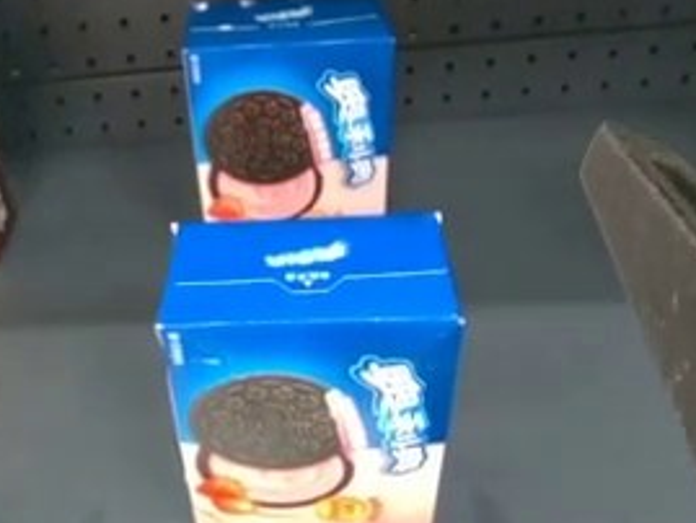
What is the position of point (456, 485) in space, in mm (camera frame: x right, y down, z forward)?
(45, 96, 387)

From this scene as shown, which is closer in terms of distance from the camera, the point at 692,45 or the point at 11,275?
the point at 11,275

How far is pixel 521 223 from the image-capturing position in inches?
19.91

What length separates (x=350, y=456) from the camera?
0.32 metres

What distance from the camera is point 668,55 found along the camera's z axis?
22.55 inches

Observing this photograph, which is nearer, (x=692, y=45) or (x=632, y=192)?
(x=632, y=192)

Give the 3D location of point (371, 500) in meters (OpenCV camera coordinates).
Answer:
(0.008, 0.092, 0.342)

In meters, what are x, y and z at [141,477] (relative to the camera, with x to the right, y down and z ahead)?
(-0.094, 0.098, 0.382)

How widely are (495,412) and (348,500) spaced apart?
102 millimetres

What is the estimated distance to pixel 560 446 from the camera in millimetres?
403

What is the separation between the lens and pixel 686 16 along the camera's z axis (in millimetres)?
556

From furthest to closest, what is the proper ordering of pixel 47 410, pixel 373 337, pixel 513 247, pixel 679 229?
1. pixel 513 247
2. pixel 47 410
3. pixel 373 337
4. pixel 679 229

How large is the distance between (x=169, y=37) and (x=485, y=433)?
0.30m

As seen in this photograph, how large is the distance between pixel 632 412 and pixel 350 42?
0.21 m

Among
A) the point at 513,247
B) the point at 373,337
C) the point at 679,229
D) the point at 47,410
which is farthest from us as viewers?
the point at 513,247

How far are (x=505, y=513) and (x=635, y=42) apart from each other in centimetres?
32.6

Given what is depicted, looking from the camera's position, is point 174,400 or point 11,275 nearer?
point 174,400

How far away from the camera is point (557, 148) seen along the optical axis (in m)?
0.56

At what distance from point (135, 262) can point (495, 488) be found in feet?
0.74

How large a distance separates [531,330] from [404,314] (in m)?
0.20

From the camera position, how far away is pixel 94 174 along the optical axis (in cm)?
53.7

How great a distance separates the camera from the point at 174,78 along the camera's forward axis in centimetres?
53.5

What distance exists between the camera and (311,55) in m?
0.39
